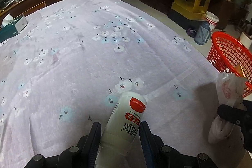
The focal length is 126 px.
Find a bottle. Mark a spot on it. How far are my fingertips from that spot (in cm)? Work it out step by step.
Where the fingertips would meet: at (120, 125), depth ≈ 13.1 cm
Bottle: at (121, 136), depth ≈ 9.9 cm
Ahead = object depth - fingertip depth = 9.9 - 13.1 = -3.2 cm
Right of the fingertips ≈ 0.1 cm
Down from the fingertips ≈ 0.2 cm
Total distance = √(ahead² + right² + down²) = √((-3.2)² + 0.1² + 0.2²) = 3.2 cm
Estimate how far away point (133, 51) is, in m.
0.235
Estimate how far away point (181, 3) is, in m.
1.443
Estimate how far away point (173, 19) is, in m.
1.787
